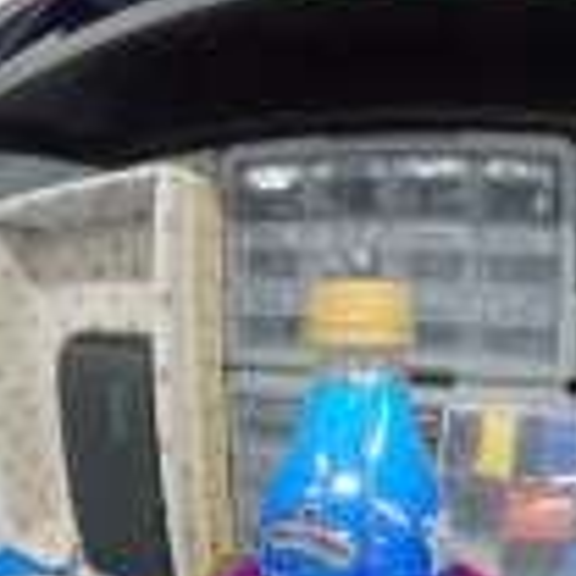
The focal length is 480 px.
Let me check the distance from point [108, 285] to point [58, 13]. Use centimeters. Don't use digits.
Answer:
Thirty centimetres.
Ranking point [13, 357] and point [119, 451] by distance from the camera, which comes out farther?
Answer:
Point [13, 357].
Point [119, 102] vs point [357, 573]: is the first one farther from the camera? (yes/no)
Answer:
Yes.
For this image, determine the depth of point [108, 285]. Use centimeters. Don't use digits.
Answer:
Forty-three centimetres.
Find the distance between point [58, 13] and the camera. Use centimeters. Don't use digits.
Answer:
Forty centimetres.
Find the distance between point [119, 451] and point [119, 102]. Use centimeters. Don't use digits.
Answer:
Thirty-two centimetres.
